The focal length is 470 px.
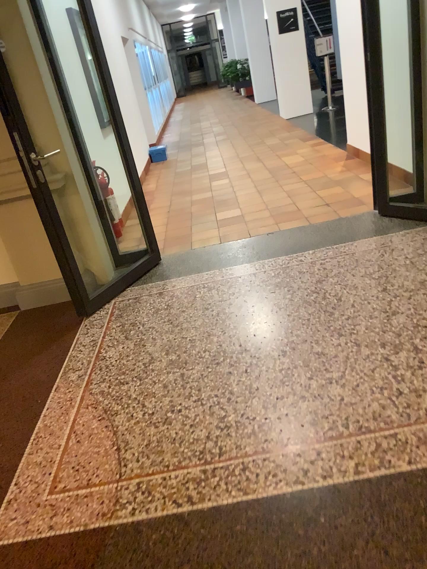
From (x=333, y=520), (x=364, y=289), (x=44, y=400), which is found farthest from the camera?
(x=364, y=289)

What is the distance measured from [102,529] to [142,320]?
147cm

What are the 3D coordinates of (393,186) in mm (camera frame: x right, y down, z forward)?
(1629, -824, 4254)

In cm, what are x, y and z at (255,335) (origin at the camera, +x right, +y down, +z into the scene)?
(23, 30, 251)

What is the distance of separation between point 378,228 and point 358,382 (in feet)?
5.92

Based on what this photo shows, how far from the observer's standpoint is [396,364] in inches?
80.7

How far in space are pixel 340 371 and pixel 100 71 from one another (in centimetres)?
271

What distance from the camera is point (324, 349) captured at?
2277 millimetres

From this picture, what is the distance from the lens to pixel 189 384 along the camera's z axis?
2.24 m

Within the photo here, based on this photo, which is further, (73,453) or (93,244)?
(93,244)

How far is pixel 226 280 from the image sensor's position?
321cm

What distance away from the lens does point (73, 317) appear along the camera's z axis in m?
3.18

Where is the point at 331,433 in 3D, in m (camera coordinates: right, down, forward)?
(0.45, 0.58, 1.78)

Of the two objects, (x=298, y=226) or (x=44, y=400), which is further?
(x=298, y=226)

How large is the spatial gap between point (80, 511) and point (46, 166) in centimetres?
227

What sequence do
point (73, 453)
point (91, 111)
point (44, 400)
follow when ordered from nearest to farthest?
point (73, 453) → point (44, 400) → point (91, 111)

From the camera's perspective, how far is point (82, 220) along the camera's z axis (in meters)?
3.41

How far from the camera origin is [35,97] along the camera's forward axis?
305 centimetres

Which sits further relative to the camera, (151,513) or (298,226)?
(298,226)

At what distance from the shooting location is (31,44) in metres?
3.00

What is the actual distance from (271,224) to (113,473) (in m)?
2.67

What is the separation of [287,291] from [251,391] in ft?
3.05

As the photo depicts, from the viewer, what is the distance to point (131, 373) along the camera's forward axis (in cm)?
242
